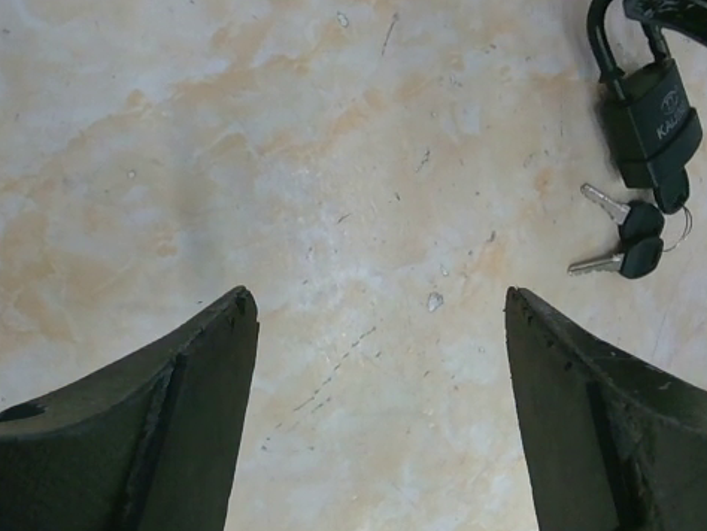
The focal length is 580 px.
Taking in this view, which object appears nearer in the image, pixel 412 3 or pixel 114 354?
pixel 114 354

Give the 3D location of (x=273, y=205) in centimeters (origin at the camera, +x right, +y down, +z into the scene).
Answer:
(-3.1, -2.4, 22.9)

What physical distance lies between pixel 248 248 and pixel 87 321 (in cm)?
6.1

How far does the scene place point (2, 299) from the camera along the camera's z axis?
19.4cm

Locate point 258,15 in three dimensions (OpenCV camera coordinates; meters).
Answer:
(-0.036, -0.094, 0.215)

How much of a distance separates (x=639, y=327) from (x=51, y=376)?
30.4cm

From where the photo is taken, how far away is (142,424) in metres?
0.083

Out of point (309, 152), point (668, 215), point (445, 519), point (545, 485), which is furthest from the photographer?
point (668, 215)

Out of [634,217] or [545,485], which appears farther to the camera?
[634,217]

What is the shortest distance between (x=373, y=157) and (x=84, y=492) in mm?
195

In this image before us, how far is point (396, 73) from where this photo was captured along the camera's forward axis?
0.801 feet

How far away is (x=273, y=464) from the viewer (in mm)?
246

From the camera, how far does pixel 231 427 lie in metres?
0.129

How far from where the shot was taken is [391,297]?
0.260 metres

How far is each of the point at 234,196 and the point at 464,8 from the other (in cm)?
13.5

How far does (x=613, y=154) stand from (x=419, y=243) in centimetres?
12.9

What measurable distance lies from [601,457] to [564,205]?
23.7 cm

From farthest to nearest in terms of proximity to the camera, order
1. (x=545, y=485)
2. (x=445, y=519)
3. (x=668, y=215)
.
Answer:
(x=668, y=215), (x=445, y=519), (x=545, y=485)

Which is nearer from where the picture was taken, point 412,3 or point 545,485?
point 545,485

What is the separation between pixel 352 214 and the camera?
0.804 ft

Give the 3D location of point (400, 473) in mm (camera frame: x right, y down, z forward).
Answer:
(22, 97, 276)

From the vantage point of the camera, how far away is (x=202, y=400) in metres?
0.109

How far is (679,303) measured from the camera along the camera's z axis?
0.354 m
